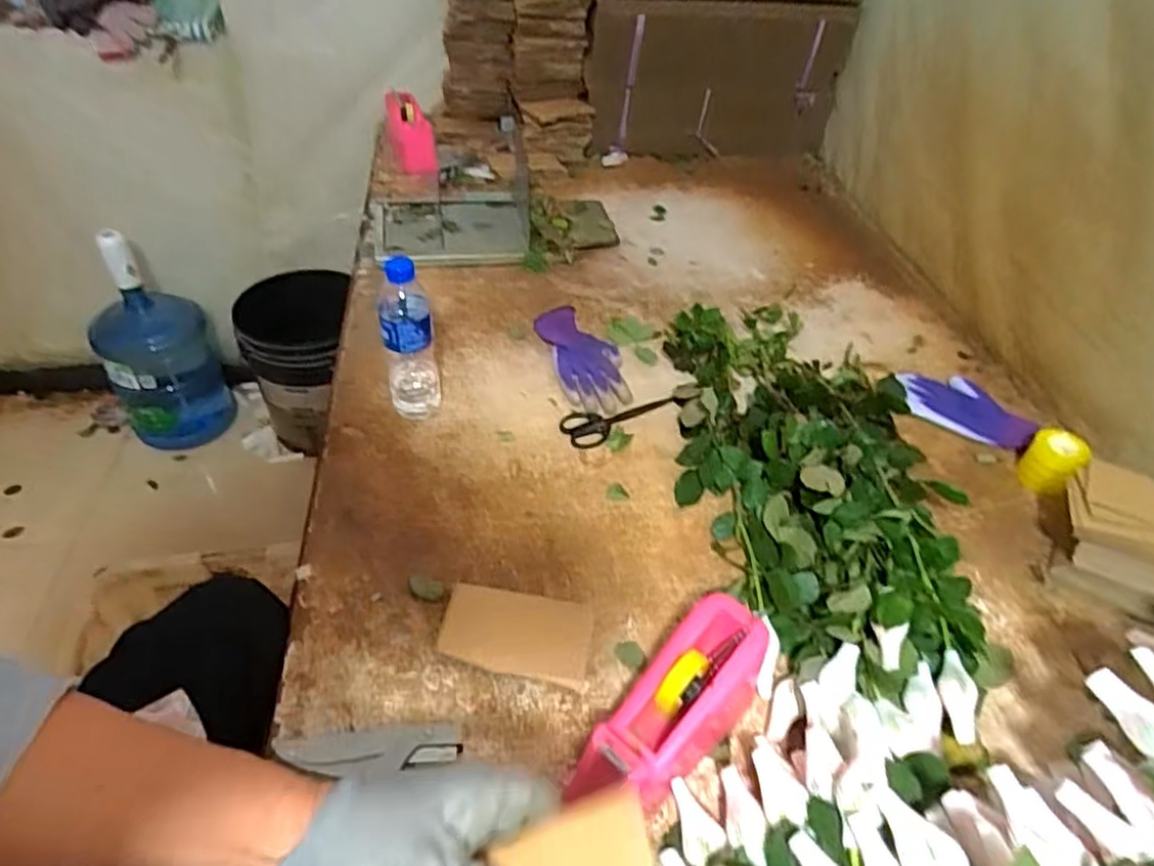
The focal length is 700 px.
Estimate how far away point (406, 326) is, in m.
0.803
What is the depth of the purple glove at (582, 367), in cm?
97.4
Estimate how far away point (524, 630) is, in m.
0.671
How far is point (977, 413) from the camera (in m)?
0.948
